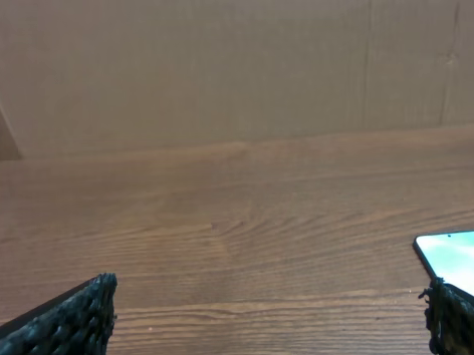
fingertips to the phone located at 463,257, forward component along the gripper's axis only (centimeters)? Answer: Roughly 17.6 cm ahead of the tips.
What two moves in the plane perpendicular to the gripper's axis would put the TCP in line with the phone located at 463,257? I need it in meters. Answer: Move the gripper 0.180 m right and 0.129 m down.
